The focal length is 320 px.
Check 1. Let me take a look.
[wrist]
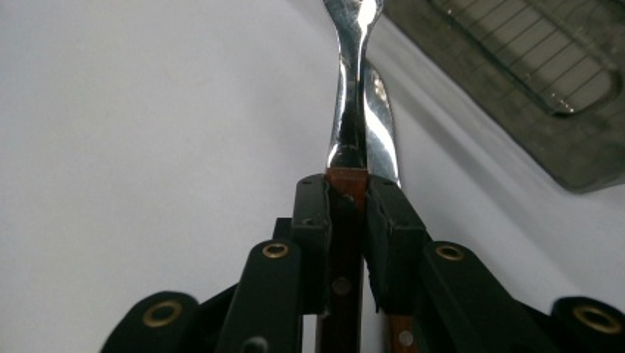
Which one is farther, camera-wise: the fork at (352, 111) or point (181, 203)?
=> point (181, 203)
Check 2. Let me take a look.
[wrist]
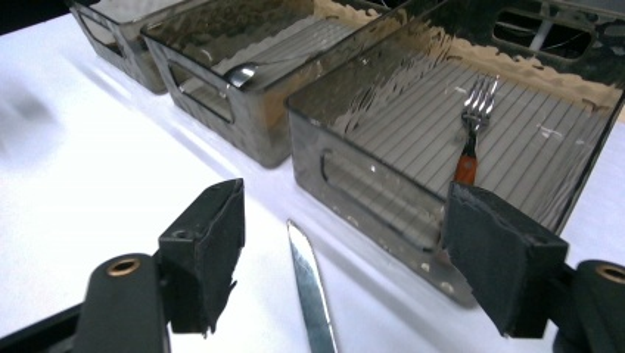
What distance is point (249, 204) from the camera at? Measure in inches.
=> about 9.6 inches
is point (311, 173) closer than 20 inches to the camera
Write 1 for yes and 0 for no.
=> 1
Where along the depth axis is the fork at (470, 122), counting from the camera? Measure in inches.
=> about 11.2 inches
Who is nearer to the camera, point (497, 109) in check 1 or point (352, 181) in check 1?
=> point (352, 181) in check 1
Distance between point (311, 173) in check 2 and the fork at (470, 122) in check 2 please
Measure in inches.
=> about 6.4 inches
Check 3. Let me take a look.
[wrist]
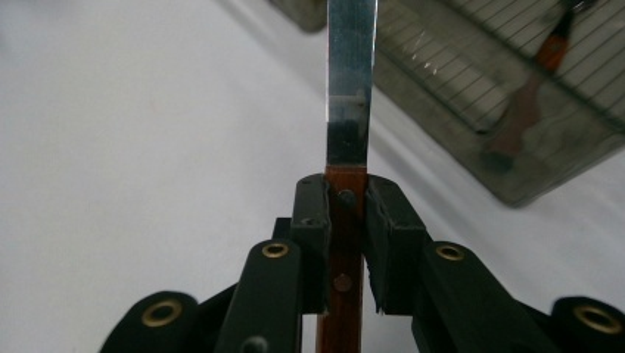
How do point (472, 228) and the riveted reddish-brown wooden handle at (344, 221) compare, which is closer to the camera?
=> the riveted reddish-brown wooden handle at (344, 221)
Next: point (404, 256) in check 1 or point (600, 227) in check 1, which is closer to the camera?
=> point (404, 256) in check 1
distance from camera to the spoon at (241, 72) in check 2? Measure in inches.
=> about 13.2 inches
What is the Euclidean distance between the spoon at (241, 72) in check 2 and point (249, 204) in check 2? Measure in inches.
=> about 6.4 inches
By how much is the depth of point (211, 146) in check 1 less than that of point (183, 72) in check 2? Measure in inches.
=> 5.3 inches
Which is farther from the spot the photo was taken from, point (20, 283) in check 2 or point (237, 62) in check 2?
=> point (237, 62) in check 2
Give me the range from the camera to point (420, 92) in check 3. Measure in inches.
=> about 6.5 inches
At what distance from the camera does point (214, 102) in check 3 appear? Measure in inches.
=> about 8.2 inches
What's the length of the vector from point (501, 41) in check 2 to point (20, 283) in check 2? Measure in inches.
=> about 17.8 inches
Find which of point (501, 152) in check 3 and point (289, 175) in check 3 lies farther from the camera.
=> point (289, 175) in check 3
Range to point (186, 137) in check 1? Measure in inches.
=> about 7.0 inches
